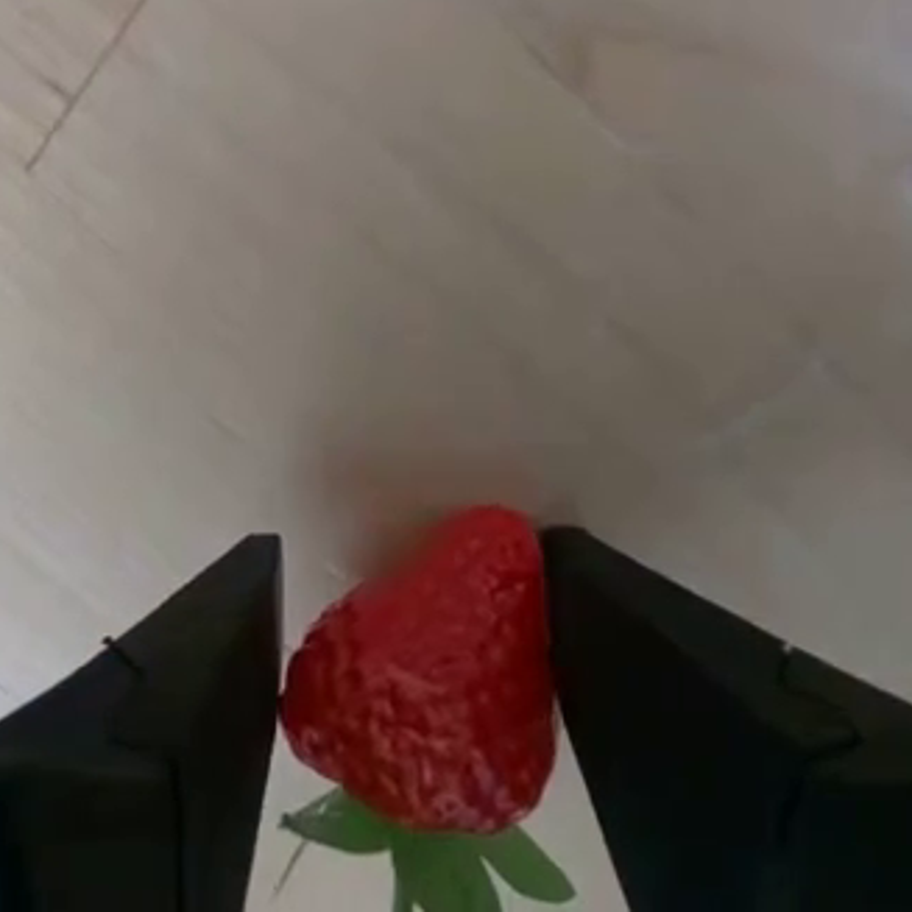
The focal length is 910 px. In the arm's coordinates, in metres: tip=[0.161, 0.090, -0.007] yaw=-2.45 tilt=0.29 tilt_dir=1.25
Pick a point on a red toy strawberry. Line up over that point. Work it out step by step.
Red toy strawberry: pixel (416, 687)
Where the gripper would land: (410, 568)
Error right in the image ~ 0.003 m
Error up in the image ~ 0.001 m
Image right, in the arm's axes = (cos(yaw), sin(yaw)) = (cos(-2.45), sin(-2.45)) = (-0.770, -0.638)
Image up, in the arm's axes = (-sin(yaw), cos(yaw)) = (0.638, -0.770)
Move = error right * image right + error up * image up = 0.003 * (-0.770, -0.638) + 0.001 * (0.638, -0.770) = (-0.002, -0.003) m
New position = tip + move = (0.161, 0.090) + (-0.002, -0.003) = (0.159, 0.087) m
Length of the move = sqrt((-0.002)**2 + (-0.003)**2) = 0.004 m
Lined up before the move (within 0.02 m)? 0.004 < 0.02, so yes
